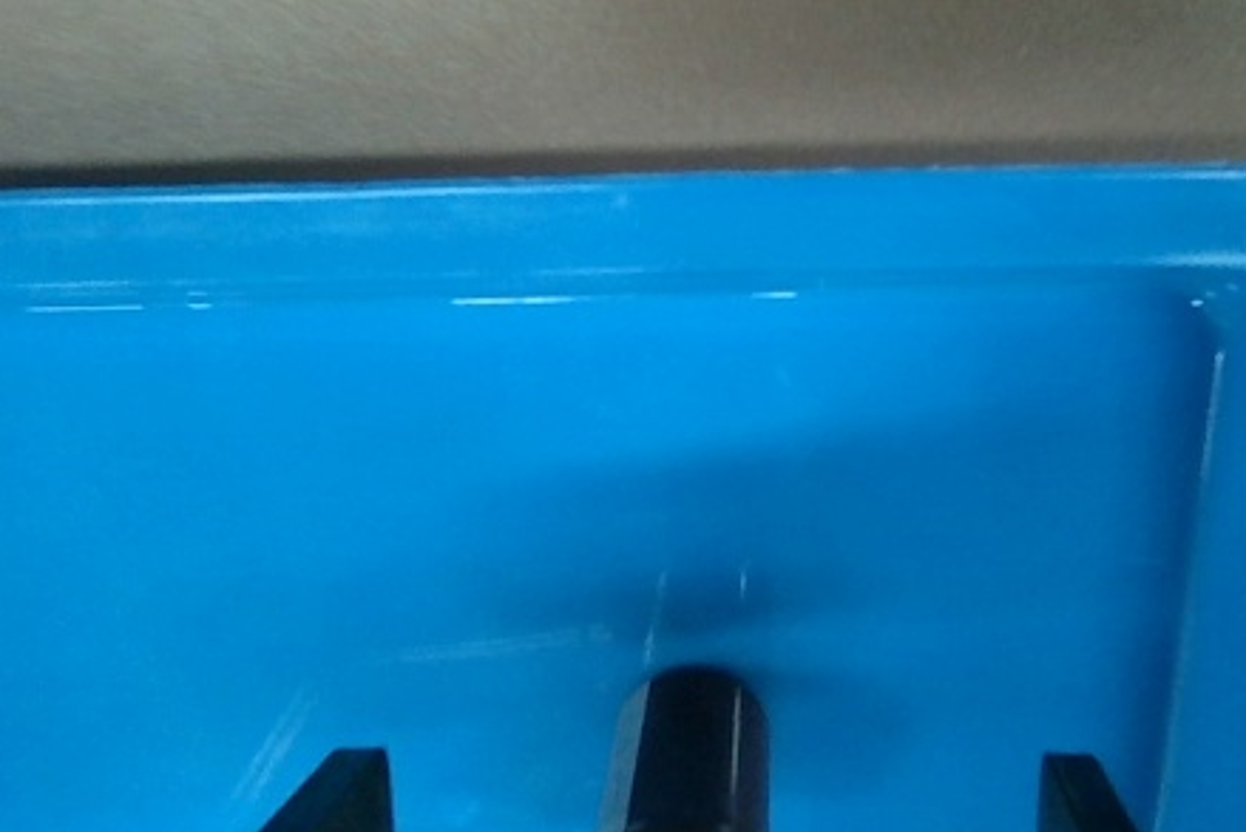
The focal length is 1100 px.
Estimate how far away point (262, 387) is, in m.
0.191
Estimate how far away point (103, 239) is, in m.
0.153
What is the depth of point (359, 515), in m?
0.200
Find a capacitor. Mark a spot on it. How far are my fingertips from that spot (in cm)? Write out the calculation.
Where the fingertips would meet: pixel (714, 814), depth ≈ 16.4 cm
Capacitor: pixel (691, 824), depth ≈ 17.5 cm
Ahead = object depth - fingertip depth = 17.5 - 16.4 = 1.1 cm
Right of the fingertips ≈ -0.4 cm
Down from the fingertips ≈ 0.6 cm
Distance = sqrt(ahead^2 + right^2 + down^2) = sqrt(1.1^2 + (-0.4)^2 + 0.6^2) = 1.3 cm
